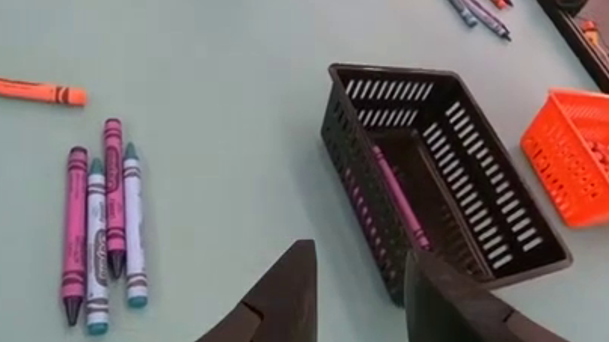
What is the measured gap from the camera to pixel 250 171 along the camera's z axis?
0.953 ft

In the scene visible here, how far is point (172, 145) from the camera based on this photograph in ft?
0.915

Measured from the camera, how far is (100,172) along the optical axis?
0.807 ft

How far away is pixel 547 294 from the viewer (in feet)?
1.064

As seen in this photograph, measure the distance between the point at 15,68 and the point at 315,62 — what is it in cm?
19.9

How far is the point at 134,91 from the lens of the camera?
0.292 meters

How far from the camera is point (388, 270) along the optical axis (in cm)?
26.9

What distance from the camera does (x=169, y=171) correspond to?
10.59 inches

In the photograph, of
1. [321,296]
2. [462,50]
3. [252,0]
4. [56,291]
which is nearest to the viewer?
[56,291]

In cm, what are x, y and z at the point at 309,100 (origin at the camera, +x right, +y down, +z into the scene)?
(0.4, -5.0, 34.8)

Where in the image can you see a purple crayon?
[398,199]

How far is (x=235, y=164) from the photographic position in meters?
0.288

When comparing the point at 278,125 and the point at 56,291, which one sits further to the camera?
the point at 278,125

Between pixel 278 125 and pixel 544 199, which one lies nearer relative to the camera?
pixel 278 125

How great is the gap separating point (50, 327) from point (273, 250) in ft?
0.360

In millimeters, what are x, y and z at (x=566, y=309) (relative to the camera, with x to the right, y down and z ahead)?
(178, 94, 321)

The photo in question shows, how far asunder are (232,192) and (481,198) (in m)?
0.164

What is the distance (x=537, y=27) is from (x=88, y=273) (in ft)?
1.916
